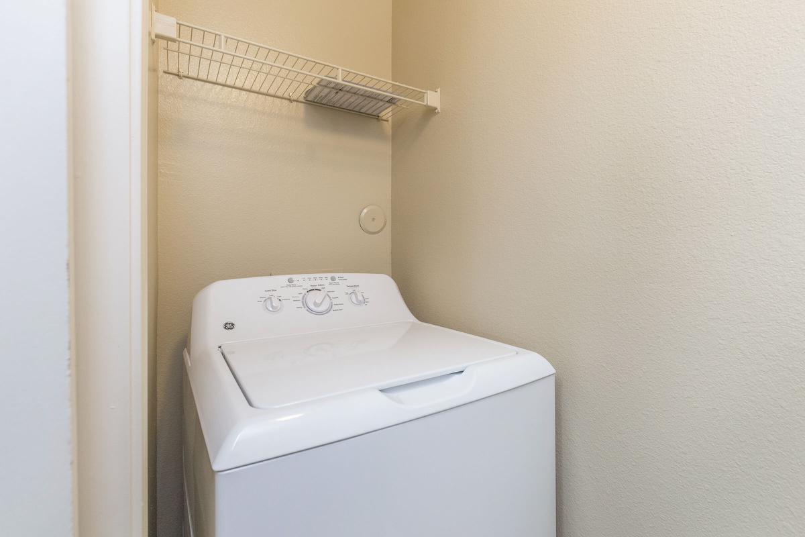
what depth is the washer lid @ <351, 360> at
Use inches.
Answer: around 31.7 inches
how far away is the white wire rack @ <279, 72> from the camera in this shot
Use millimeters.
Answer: around 1213 millimeters
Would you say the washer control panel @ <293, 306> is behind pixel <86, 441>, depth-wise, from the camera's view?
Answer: yep
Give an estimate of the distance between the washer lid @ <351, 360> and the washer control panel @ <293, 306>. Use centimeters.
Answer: around 30.1 centimeters
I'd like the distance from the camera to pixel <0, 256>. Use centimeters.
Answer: around 42.4 centimeters
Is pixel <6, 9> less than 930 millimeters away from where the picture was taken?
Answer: yep
